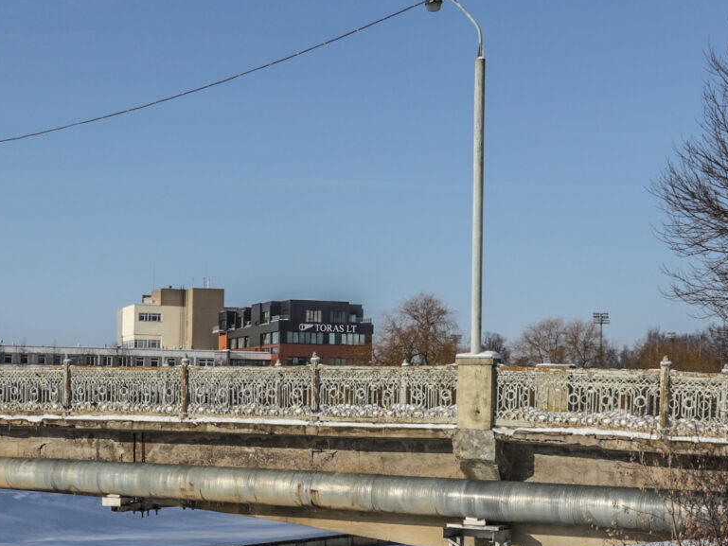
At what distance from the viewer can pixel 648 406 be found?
15.7 metres

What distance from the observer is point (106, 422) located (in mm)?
19575

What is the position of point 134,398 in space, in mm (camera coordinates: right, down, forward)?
(-3953, 2173, 19605)

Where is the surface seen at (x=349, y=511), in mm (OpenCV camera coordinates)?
(-224, 3784, 18079)

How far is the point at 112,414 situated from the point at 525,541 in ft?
24.4

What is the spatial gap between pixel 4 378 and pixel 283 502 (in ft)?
21.8

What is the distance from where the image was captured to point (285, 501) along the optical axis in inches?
707

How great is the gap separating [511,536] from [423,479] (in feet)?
4.88

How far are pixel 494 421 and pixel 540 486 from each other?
1136 mm

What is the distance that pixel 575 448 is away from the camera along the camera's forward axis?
16.5 meters

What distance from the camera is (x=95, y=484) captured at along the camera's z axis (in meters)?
19.7

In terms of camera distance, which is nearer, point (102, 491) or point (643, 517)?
point (643, 517)

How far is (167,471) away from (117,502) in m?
2.84

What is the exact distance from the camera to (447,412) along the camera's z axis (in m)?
17.0

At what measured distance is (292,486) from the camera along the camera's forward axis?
17.9m

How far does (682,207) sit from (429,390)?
9.67 metres

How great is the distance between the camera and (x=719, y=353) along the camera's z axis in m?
24.9

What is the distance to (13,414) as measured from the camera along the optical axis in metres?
20.7

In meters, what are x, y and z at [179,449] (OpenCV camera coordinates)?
(-3.21, 3.06, 19.73)
